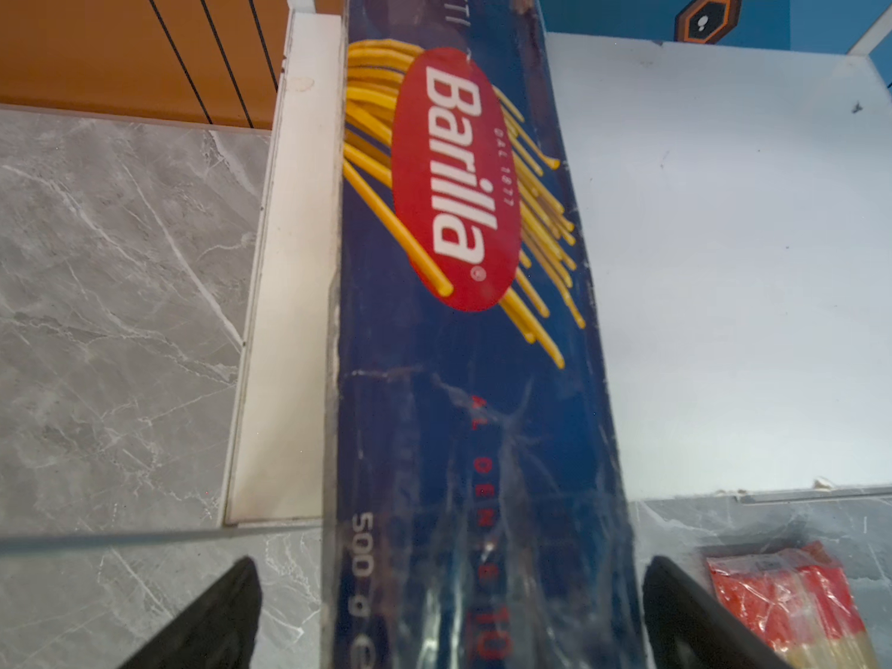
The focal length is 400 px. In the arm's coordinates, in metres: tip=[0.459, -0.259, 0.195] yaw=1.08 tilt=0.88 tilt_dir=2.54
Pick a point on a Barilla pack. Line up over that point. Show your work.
Barilla pack: at (486, 604)
Going straight down, the gripper lands at: (450, 585)
Error right in the image ≈ 0.002 m
Error up in the image ≈ 0.000 m
Image right, in the arm's axes = (cos(yaw), sin(yaw)) = (cos(1.08), sin(1.08)) = (0.471, 0.882)
Image up, in the arm's axes = (-sin(yaw), cos(yaw)) = (-0.882, 0.471)
Move = error right × image right + error up × image up = 0.002 × (0.471, 0.882) + 0.000 × (-0.882, 0.471) = (0.001, 0.002) m
Goal = tip + move = (0.459, -0.259) + (0.001, 0.002) = (0.460, -0.257) m
Distance to move = √(0.001² + 0.002²) = 0.002 m
Lined up to begin with (within 0.02 m)? 0.002 < 0.02, so yes
